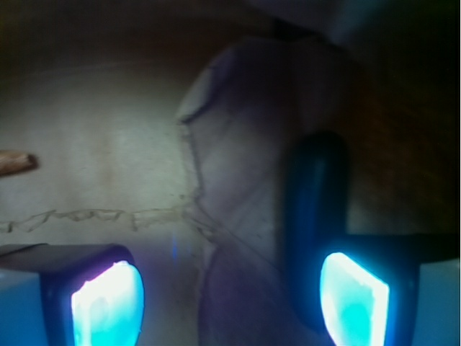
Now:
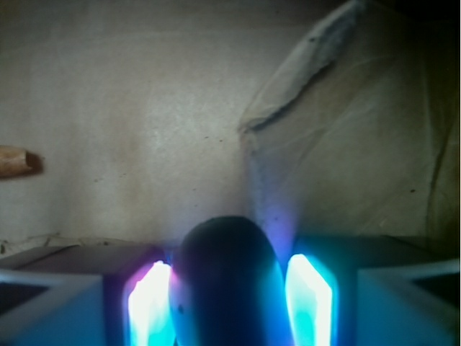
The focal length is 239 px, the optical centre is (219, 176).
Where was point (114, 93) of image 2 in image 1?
[88, 107]
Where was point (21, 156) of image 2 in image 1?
[23, 156]
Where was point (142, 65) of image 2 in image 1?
[106, 86]
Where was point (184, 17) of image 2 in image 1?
[133, 51]
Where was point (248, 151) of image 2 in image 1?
[184, 139]
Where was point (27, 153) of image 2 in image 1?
[27, 153]
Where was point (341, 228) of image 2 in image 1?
[250, 183]
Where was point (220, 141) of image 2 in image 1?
[166, 134]
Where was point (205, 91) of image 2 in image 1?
[152, 101]
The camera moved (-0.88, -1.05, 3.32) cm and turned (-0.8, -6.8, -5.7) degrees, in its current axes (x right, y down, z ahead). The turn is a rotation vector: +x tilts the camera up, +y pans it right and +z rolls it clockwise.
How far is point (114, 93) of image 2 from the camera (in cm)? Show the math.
Same point in image 1: (88, 107)
Lens distortion: small
Without the rotation = (88, 107) rotated by (0.8, 6.8, 5.7) degrees = (129, 96)
Parallax in x = 129 - 114 = 15 px
Pixels from centre = 129 - 219 = -90 px
Depth = (focal length * move right - pixels from centre * move ahead) / parallax = (239 * (-0.88) - (-90) * 3.32) / 15 = (-210.32 - (-298.8)) / 15 = 88.48 / 15 = 5.9 cm
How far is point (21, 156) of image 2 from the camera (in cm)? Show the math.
Same point in image 1: (23, 156)
Lens distortion: too large to triangulate
Estimated depth: about 6.5 cm
